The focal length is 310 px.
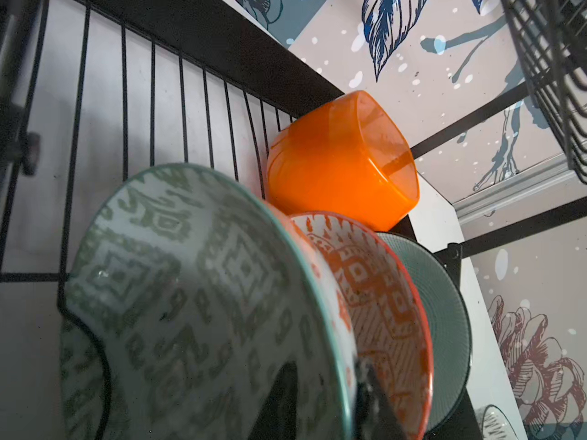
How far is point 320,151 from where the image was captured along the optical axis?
0.204 metres

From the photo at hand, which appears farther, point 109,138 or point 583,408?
point 583,408

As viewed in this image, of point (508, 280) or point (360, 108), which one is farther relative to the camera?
point (508, 280)

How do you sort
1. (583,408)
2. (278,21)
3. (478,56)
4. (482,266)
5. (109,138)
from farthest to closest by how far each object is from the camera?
(482,266), (583,408), (478,56), (278,21), (109,138)

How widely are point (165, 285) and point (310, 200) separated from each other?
0.107 metres

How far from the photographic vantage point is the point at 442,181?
67.9 centimetres

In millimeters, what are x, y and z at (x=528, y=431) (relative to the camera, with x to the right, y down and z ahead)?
(428, 360, 534)

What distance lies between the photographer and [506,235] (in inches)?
8.56

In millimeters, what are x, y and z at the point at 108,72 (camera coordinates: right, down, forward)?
(-110, -83, 195)

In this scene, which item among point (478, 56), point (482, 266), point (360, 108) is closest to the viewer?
point (360, 108)

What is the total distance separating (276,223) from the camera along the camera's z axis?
0.277ft

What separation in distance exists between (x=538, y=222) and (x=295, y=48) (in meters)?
0.373

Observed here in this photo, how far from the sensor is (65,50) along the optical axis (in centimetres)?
18.4

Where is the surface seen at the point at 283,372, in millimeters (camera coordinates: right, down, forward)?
(-2, 40, 91)

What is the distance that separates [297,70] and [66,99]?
0.515 feet

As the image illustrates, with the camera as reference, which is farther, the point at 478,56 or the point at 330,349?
the point at 478,56

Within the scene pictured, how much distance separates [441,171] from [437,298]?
1.832 ft

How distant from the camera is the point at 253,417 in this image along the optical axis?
0.414 feet

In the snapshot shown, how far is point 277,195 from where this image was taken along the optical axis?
0.735ft

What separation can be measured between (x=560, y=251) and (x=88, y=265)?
0.757 metres

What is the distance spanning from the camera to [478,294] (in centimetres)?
57.7

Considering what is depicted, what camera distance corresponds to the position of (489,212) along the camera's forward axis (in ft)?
2.300

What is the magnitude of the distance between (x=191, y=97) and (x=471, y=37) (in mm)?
427
